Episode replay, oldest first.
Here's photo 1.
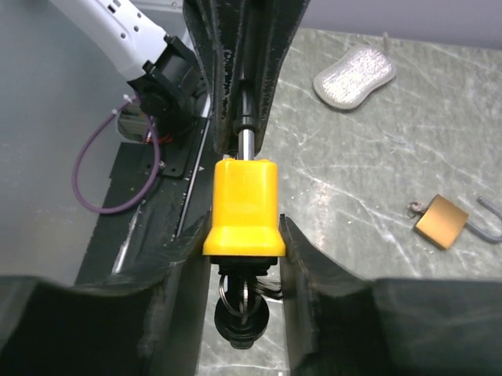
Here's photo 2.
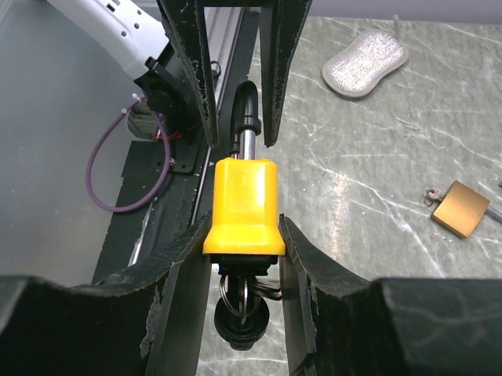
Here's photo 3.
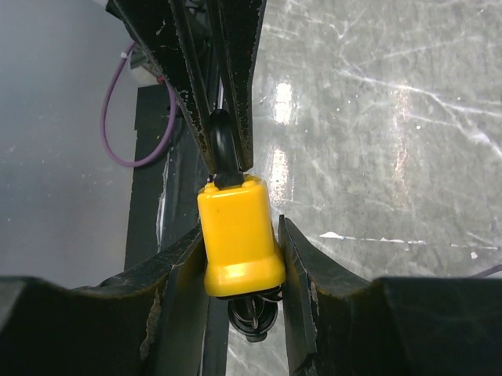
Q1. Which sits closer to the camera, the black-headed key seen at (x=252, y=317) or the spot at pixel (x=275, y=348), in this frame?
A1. the black-headed key seen at (x=252, y=317)

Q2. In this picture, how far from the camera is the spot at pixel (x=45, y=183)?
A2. approximately 48.5 cm

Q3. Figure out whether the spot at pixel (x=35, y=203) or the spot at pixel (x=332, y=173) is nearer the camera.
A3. the spot at pixel (x=332, y=173)

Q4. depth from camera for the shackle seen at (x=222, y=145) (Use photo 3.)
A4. approximately 10.8 cm

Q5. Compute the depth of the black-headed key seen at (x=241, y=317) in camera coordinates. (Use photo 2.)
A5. approximately 11.4 cm

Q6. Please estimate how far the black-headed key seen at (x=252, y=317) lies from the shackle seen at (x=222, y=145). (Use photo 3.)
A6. approximately 6.7 cm

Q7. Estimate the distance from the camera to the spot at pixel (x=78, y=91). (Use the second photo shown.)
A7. approximately 55.4 cm

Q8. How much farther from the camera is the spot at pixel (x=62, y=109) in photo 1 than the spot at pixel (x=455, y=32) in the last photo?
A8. 19.0 cm

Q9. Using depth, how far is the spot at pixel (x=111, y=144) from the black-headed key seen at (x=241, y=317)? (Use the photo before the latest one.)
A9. approximately 47.3 cm

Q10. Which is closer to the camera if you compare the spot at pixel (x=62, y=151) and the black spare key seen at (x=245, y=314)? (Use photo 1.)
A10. the black spare key seen at (x=245, y=314)

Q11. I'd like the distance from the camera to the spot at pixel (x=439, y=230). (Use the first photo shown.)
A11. approximately 42.7 cm

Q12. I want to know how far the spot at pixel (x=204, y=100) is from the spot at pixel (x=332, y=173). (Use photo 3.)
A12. approximately 27.5 cm

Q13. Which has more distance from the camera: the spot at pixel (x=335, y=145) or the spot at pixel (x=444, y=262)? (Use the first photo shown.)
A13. the spot at pixel (x=335, y=145)

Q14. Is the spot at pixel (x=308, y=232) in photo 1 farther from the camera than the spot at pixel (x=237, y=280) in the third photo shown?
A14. yes

